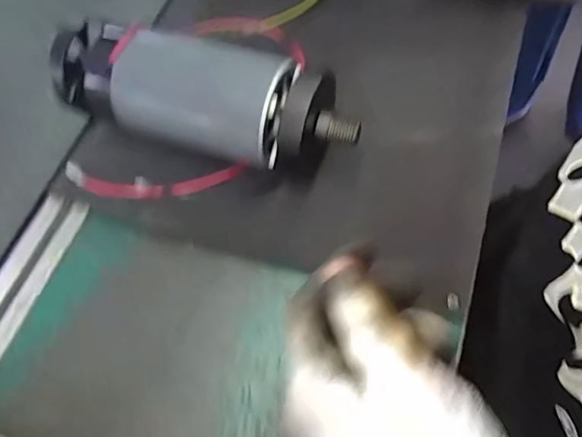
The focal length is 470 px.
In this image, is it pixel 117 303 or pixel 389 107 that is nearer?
pixel 117 303

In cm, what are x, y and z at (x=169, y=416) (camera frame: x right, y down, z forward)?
(-7.9, 12.9, 30.9)

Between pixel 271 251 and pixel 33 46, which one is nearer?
pixel 271 251

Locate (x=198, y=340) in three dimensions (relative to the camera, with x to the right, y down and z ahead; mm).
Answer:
(-65, 86, 332)

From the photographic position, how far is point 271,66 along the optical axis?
34.7 centimetres

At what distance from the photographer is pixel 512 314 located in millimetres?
325

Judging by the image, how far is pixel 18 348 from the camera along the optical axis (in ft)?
1.10

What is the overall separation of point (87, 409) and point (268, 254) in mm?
162

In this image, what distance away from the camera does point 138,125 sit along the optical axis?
379mm

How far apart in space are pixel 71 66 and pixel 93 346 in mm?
218

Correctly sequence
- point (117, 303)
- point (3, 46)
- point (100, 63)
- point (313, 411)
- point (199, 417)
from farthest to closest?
1. point (3, 46)
2. point (100, 63)
3. point (117, 303)
4. point (199, 417)
5. point (313, 411)

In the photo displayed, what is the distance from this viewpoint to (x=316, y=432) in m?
0.20

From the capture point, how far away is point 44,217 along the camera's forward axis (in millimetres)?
389

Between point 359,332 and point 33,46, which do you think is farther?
point 33,46

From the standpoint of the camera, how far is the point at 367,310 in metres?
0.19

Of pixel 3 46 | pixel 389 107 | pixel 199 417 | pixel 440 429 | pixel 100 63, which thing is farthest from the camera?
pixel 3 46

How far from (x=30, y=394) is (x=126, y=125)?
209mm

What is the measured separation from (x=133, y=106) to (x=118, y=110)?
1.7 cm

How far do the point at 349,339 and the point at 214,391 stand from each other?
0.16 metres

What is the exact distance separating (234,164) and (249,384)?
0.17 meters

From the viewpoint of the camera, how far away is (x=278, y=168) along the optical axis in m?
0.36

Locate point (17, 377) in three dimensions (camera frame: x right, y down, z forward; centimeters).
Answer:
(-18.7, 10.9, 32.3)

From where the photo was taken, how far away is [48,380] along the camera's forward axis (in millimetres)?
319
